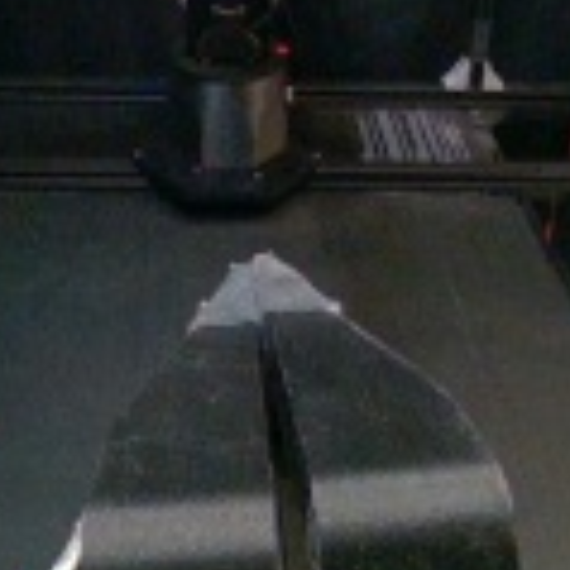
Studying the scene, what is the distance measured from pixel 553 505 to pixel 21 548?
350 mm

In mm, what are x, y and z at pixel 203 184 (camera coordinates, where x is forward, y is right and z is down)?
(739, -81, -75)

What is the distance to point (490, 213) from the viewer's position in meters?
0.769

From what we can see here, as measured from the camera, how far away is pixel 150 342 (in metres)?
0.608

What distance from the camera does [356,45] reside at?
96.9 cm

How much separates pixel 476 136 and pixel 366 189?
7.30 inches

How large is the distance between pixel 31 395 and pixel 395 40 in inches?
23.89

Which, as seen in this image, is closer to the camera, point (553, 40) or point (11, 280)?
point (11, 280)

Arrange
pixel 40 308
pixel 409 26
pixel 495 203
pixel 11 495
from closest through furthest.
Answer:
1. pixel 11 495
2. pixel 40 308
3. pixel 495 203
4. pixel 409 26

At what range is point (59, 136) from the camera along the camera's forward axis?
0.830 m

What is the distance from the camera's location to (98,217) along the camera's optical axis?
2.361 feet

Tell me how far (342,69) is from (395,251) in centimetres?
32.5

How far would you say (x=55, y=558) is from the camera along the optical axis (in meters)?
0.472

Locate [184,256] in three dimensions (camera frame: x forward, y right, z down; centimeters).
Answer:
(68.8, -9.3, -2.0)

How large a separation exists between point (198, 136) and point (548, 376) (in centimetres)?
36.5

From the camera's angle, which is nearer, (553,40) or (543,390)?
(543,390)

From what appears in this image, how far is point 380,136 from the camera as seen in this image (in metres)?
0.881

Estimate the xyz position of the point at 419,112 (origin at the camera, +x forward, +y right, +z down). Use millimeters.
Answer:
(928, 165, -160)

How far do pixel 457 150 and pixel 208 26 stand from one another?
1.029 ft

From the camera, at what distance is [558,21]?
97.6 centimetres

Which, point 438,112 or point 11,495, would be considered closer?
point 11,495

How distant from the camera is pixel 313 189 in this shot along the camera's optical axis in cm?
78.2

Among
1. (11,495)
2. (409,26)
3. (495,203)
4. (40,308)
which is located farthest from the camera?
(409,26)
